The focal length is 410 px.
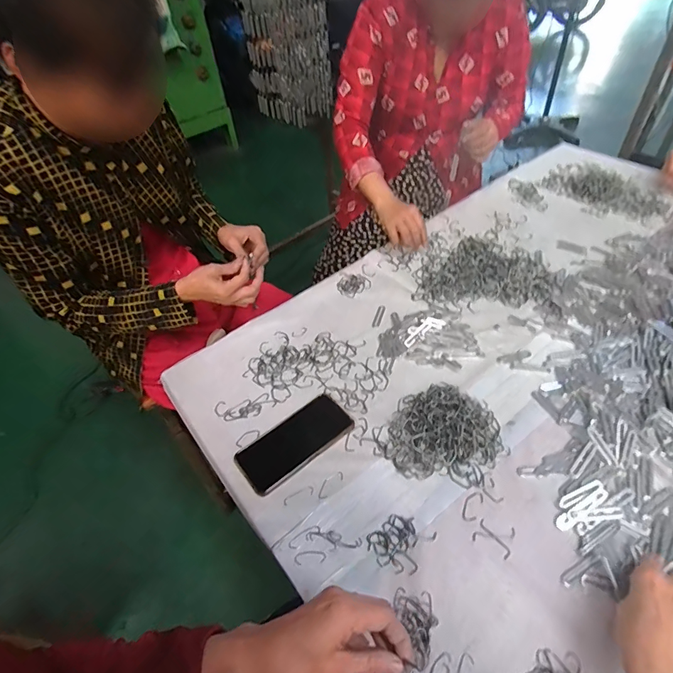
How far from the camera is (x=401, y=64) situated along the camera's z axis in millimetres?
929

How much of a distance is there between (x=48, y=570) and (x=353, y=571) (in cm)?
147.2

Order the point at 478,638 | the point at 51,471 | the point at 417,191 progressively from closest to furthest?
the point at 478,638 → the point at 417,191 → the point at 51,471

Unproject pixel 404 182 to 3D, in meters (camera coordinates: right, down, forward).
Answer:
(0.183, -0.414, 1.104)

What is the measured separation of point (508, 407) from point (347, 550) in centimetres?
30.7

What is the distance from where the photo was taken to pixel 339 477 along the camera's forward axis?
558mm

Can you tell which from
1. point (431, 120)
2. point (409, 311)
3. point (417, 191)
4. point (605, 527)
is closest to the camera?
point (605, 527)

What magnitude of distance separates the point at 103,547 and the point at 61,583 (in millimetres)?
152

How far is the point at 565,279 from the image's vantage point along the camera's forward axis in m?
0.784

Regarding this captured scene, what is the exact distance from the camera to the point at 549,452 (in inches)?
21.80

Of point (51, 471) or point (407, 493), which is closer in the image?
point (407, 493)

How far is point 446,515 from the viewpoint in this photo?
20.09 inches

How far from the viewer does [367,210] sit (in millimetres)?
1169

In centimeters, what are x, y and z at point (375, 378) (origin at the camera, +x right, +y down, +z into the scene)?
(6.3, 6.8, 66.8)

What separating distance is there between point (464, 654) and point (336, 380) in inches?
14.94

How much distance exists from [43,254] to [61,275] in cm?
4.1

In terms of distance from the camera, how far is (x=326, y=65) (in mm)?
1564

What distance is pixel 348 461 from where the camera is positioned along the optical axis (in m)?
0.573

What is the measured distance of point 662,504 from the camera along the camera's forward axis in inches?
19.59

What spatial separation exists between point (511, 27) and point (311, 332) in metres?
0.826

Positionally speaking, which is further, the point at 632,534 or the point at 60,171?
the point at 60,171

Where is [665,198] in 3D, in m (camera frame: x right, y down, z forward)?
(0.758, -0.317, 0.945)

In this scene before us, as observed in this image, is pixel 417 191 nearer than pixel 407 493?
No
